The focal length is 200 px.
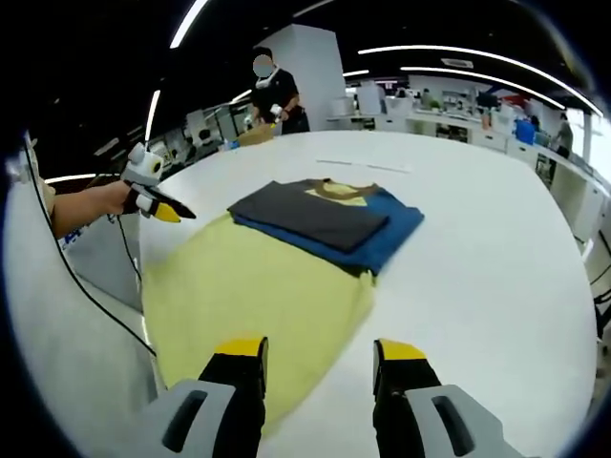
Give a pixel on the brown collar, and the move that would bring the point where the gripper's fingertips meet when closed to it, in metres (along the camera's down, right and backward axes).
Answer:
(340, 188), offset (-0.162, 0.038, -0.255)

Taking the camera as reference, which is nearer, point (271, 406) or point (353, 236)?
point (271, 406)

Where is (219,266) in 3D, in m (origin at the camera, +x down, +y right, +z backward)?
(0.034, -0.139, -0.269)

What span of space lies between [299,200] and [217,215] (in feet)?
0.644

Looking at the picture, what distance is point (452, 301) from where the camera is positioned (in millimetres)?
159

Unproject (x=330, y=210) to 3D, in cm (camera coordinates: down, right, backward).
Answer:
(-5.3, 2.5, -31.9)

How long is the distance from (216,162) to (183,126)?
466.6 centimetres

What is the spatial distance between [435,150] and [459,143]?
254 mm

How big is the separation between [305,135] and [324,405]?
1249mm

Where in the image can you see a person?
(277, 91)

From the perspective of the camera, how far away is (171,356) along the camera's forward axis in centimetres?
16.2

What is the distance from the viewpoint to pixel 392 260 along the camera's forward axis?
0.217m

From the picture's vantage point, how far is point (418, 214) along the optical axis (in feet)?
0.885

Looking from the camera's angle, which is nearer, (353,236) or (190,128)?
(353,236)

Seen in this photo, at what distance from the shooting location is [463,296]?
0.519ft

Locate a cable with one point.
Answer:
(107, 312)

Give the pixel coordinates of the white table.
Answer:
[496,267]

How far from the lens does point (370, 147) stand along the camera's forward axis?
0.645 metres

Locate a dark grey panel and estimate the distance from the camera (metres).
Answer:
[305,215], 0.317 metres

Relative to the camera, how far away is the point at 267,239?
0.297 m

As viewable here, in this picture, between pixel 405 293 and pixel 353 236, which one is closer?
pixel 405 293

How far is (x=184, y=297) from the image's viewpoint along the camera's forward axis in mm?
233
